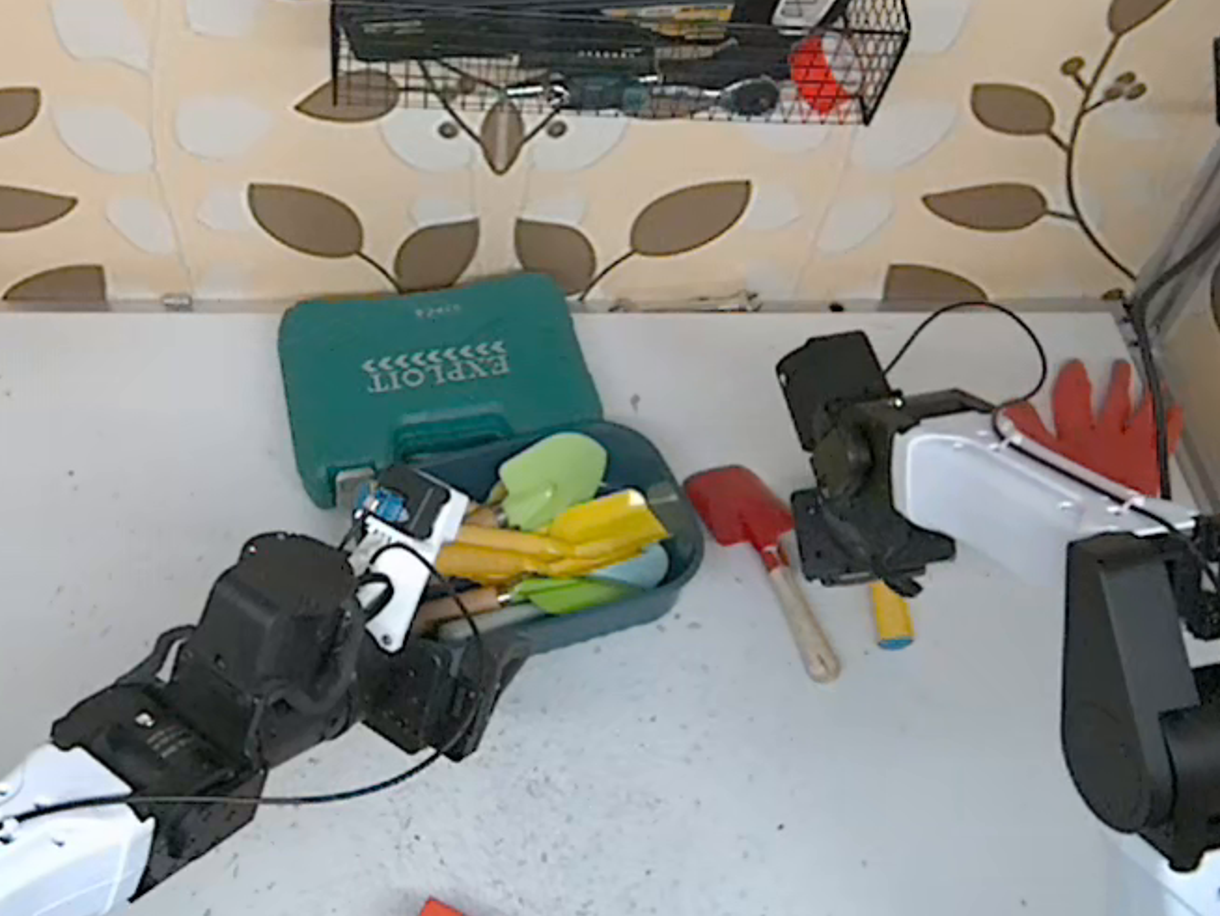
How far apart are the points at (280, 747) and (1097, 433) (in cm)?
80.7
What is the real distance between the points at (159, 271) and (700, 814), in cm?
66.2
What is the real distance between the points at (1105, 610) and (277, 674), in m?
0.359
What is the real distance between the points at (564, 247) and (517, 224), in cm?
5.1
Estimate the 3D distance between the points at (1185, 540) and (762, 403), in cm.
57.4
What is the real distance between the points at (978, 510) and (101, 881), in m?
0.461
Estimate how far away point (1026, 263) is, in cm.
121.4
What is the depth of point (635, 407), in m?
1.161
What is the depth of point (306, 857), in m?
0.918
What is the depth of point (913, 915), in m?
0.893
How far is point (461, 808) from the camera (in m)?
0.938
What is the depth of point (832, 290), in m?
1.251
